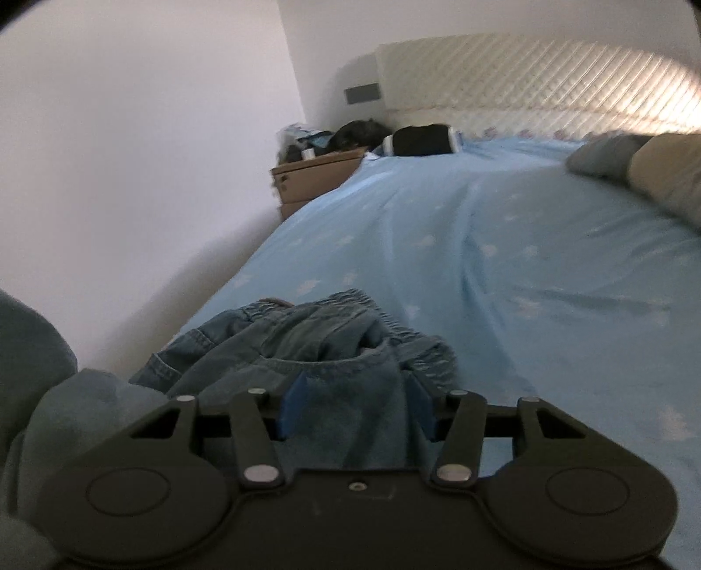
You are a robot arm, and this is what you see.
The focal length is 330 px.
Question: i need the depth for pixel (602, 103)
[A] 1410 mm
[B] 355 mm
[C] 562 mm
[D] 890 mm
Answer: D

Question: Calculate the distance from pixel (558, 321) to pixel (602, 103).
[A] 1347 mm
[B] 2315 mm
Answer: A

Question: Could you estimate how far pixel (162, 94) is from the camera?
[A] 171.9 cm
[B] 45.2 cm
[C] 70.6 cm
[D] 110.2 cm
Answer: C

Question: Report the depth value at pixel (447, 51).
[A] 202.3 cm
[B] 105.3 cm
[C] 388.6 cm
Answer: B

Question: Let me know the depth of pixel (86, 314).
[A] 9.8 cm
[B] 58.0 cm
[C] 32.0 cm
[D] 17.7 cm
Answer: B

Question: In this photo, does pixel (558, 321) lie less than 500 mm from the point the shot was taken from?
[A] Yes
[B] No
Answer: A

